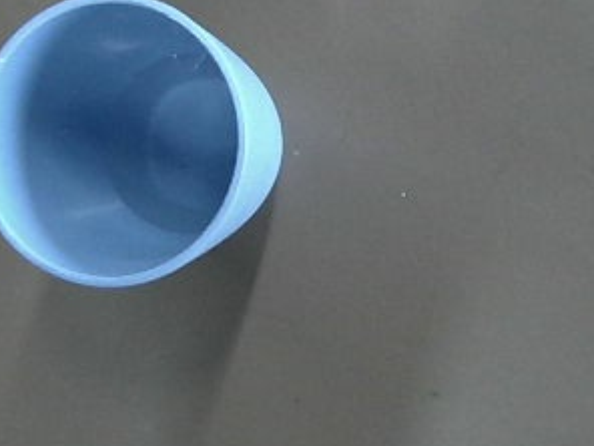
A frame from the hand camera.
Would the spot at pixel (414,332) be farther from the viewpoint than the spot at pixel (265,171)? Return a boolean.
Answer:
True
Which is further into the scene, the spot at pixel (526,71) or the spot at pixel (239,89)?
Answer:
The spot at pixel (526,71)
Can you estimate how far the spot at pixel (526,71) is from the spot at pixel (239,89)?
Answer:
About 0.129 metres
Give me the direct distance from the spot at pixel (414,332) to the spot at pixel (265,171).
Answer:
About 0.091 metres
